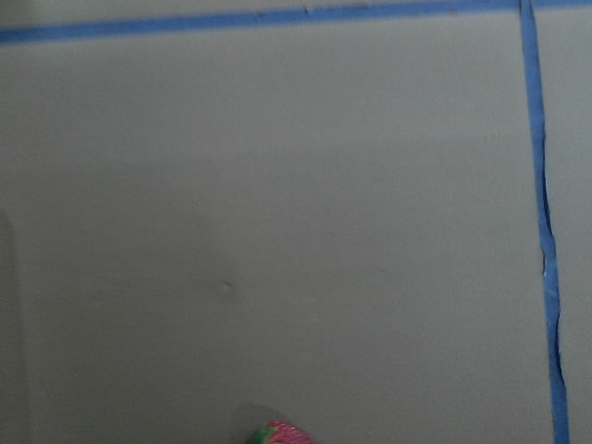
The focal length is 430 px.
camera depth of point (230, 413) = 10.0 in
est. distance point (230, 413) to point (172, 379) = 1.6 in
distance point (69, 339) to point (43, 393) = 1.4 in
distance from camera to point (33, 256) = 9.9 in
